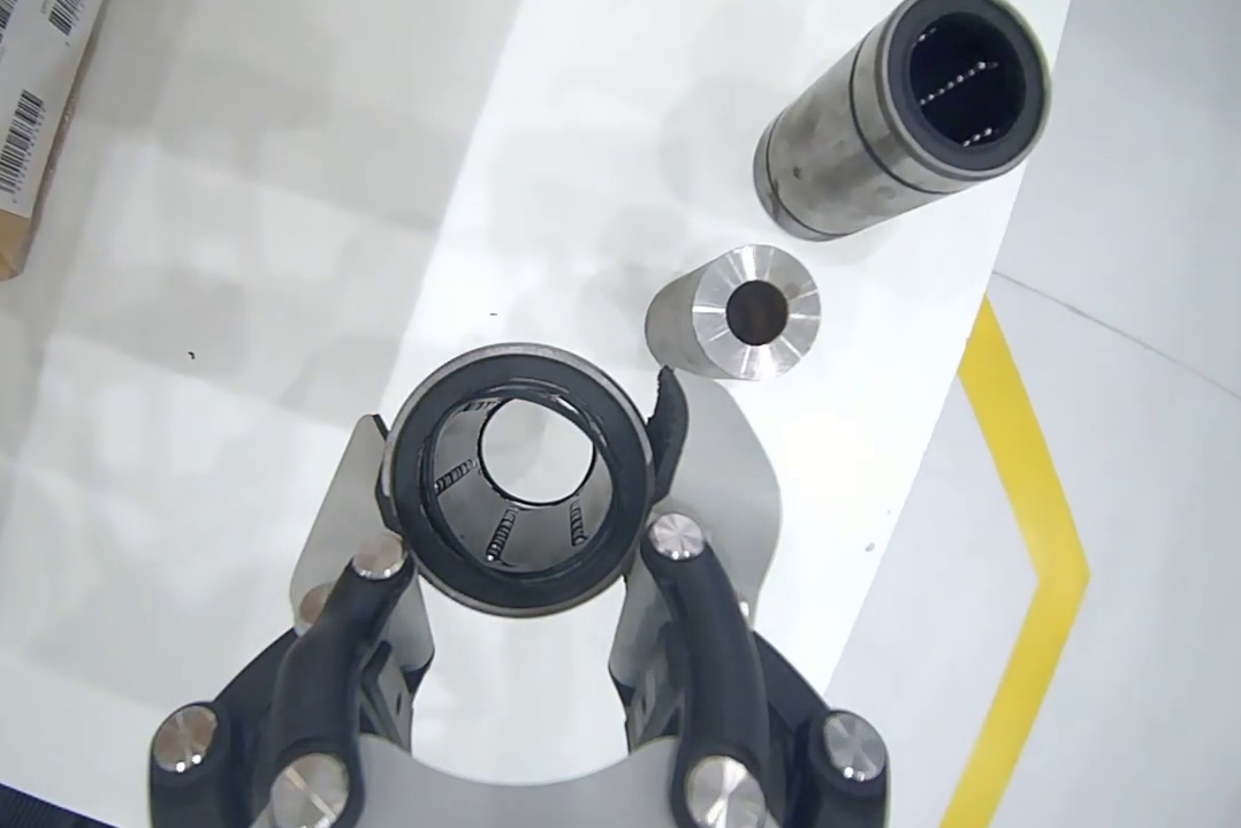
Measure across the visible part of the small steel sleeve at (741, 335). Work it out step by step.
Physical size ≈ 3.6 cm
Edges: (705, 262), (763, 379)
Size in the image = √((763 − 705)² + (379 − 262)²) = 131 px
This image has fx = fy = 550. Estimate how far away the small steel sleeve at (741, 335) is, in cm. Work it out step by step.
Distance from the camera = focal length × physical size / size in the image = 550 × 3.6 / 131 = 15.1 cm
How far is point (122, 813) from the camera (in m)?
0.201
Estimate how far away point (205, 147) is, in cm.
18.5
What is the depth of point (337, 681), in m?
0.072
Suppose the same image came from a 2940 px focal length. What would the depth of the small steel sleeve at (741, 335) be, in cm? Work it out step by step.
Distance from the camera = focal length × physical size / size in the image = 2940 × 3.6 / 131 = 80.8 cm
